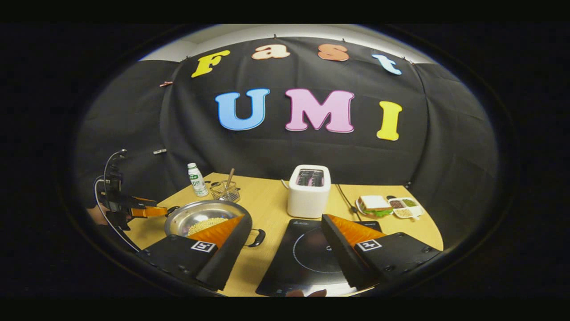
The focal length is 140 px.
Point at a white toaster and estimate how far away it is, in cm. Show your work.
Pixel: (309, 182)
Edges: (288, 190), (328, 192)
Span in the image = √((328 - 288)² + (192 - 190)²) = 40 px
Physical span ≈ 11.5 cm
Distance = focal length × physical span / span in the image = 140 × 11.5 / 40 = 40.2 cm
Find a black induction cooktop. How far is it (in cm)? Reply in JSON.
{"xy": [303, 270], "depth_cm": 19.4}
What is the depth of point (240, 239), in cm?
10.8
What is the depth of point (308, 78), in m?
0.534
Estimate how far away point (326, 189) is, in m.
0.368
